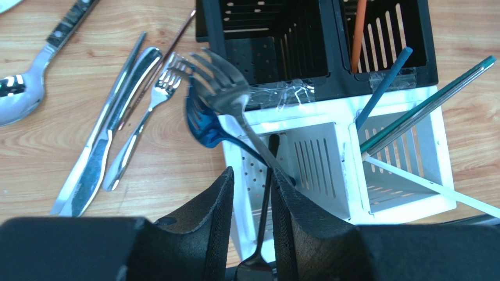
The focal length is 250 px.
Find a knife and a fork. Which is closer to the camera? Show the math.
Knife: pixel (86, 189), depth ≈ 25.2 cm
Fork: pixel (167, 84), depth ≈ 28.7 cm
Comparison: 25.2 < 28.7
Answer: knife
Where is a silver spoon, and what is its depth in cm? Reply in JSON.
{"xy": [21, 86], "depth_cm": 24.0}
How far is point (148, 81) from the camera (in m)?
0.28
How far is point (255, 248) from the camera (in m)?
0.17
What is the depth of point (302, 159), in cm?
25.3
